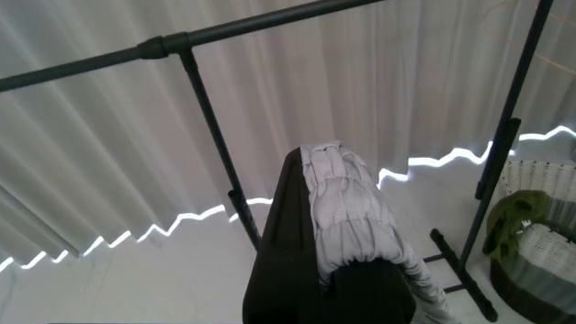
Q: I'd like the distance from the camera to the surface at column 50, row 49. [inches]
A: about 42.0in
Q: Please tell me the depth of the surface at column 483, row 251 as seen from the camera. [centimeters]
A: about 95.0cm
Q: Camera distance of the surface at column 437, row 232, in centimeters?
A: about 133.6cm
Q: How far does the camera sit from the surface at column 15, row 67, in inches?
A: about 42.5in
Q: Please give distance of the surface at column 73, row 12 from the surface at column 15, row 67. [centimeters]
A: about 32.1cm
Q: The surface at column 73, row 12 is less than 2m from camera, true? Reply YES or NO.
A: YES
